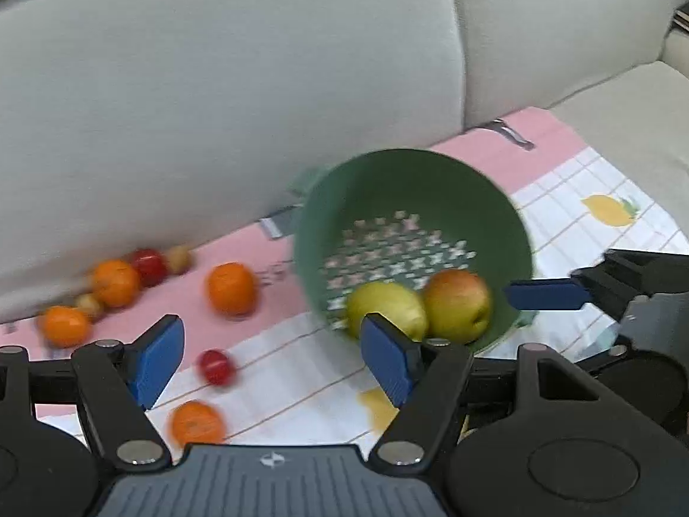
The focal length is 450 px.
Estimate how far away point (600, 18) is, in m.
0.60
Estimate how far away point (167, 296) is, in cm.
40.6
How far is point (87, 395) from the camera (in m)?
0.08
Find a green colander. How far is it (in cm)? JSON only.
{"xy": [412, 189], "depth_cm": 40.9}
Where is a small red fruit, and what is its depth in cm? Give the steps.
Pixel: (216, 367)
Opposite edges: (201, 353), (232, 384)
Size in pixels = √((232 − 201)² + (384 − 353)²) = 44 px
Real size ≈ 3.4 cm
Depth = focal length × real size ÷ size in pixels = 450 × 3.4 ÷ 44 = 34.8 cm
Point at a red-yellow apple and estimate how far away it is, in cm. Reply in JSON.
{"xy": [457, 305], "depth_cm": 30.3}
